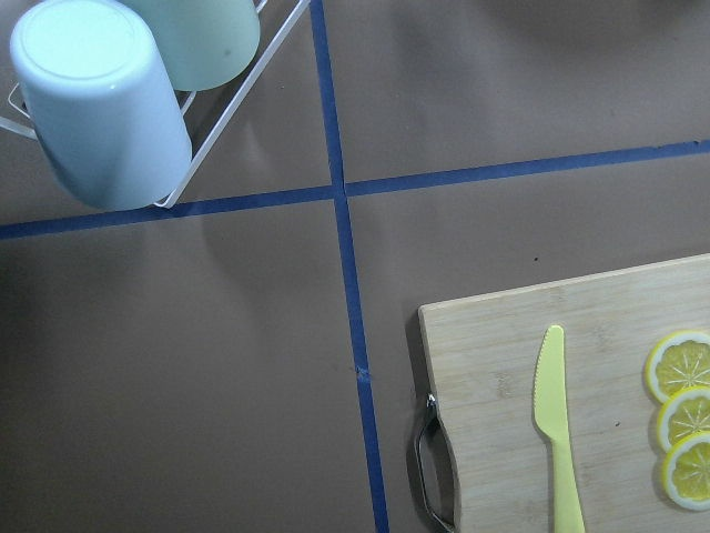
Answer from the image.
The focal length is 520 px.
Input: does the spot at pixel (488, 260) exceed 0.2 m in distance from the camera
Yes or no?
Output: Yes
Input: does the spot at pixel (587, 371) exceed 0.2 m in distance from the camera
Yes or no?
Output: Yes
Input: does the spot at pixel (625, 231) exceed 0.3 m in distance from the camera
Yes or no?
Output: Yes
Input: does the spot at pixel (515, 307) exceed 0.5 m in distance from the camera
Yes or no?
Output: No
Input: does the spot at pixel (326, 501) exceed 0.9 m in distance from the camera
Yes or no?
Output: No
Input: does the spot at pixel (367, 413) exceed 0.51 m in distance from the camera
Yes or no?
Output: No
